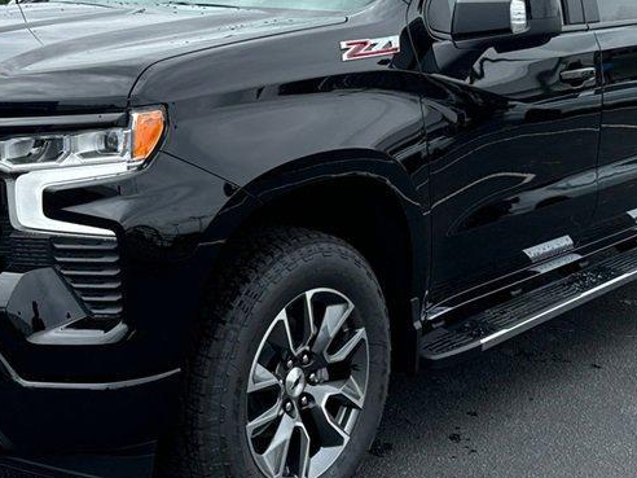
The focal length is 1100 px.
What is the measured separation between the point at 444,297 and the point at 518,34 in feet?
2.98

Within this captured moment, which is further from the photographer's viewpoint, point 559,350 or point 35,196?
point 559,350

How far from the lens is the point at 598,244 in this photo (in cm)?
465

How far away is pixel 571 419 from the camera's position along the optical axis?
4170 millimetres

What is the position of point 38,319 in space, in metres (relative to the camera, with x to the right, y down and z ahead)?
(-0.67, 0.19, 2.61)

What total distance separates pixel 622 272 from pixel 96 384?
105 inches

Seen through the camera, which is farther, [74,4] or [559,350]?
[559,350]

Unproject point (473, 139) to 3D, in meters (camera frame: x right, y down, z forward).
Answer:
(0.51, -0.33, 3.66)

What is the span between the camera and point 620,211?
186 inches

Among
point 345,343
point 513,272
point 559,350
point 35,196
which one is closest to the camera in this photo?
point 35,196

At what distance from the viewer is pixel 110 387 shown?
106 inches

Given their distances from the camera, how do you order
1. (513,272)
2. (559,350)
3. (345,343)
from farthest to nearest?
(559,350) > (513,272) > (345,343)

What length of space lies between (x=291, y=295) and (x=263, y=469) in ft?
1.64

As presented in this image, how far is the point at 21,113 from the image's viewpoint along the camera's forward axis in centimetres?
262

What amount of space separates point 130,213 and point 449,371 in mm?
2356

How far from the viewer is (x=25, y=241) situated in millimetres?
2611

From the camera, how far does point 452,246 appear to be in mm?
3694

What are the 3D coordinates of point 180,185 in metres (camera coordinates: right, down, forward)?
(-0.34, -0.13, 2.71)

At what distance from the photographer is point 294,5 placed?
3.66 meters

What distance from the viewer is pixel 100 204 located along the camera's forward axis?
2.61m

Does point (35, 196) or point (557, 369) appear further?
point (557, 369)

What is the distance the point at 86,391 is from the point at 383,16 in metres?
1.51

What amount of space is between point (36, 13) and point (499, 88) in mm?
1614
